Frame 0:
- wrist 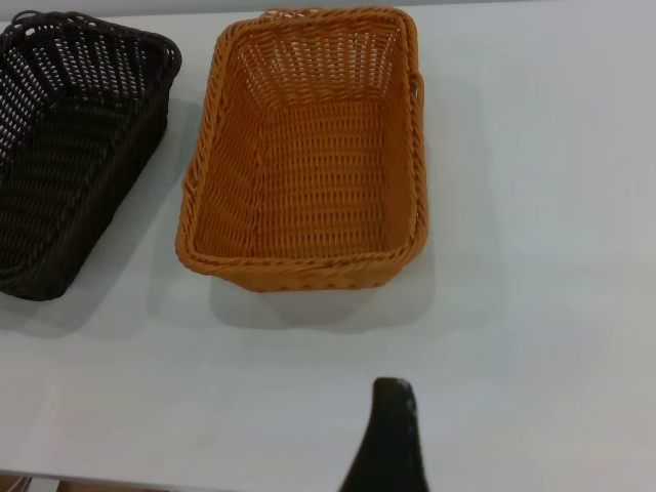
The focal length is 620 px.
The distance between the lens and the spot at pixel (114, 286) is 22 inches.
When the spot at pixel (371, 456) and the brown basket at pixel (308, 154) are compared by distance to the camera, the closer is the spot at pixel (371, 456).
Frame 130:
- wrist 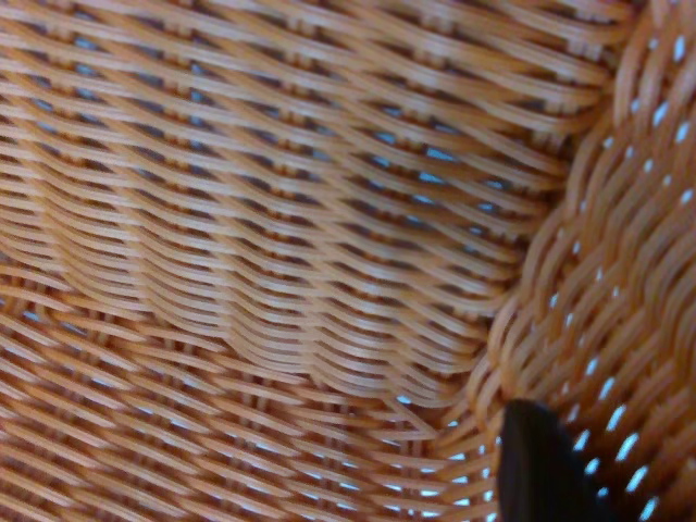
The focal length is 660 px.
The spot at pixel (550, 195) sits 5 inches from the camera.
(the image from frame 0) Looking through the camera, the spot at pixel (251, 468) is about 18 inches away.
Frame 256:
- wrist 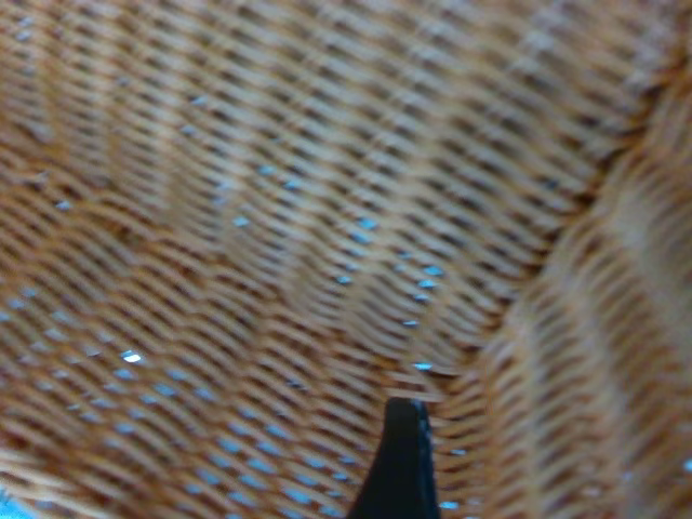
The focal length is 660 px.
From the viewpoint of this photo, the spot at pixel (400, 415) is 5 inches away.
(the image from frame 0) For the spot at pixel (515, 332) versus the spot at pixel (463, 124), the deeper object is the spot at pixel (463, 124).
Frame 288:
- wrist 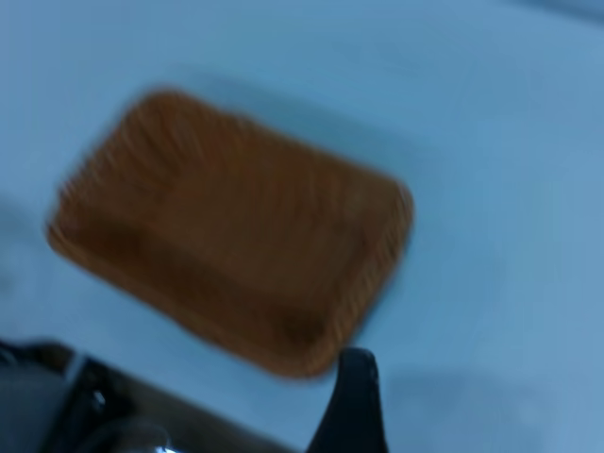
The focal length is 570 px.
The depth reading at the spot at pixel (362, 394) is 4 inches.
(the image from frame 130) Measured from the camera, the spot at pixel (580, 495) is 4 inches away.
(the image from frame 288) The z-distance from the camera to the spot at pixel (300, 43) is 27 inches.
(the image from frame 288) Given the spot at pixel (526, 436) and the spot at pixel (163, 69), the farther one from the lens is the spot at pixel (163, 69).
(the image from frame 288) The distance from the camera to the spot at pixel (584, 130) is 24 inches.
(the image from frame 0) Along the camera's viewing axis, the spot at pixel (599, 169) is 22 inches out.
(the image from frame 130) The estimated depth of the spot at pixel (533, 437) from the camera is 4 inches.
